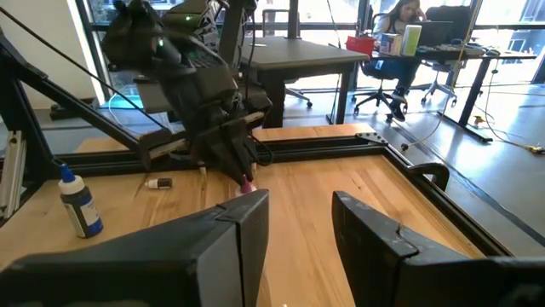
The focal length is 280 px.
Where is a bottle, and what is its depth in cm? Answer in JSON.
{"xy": [77, 196], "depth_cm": 38.7}
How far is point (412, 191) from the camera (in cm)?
53.4
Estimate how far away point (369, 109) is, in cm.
348.5
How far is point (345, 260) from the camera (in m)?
0.090
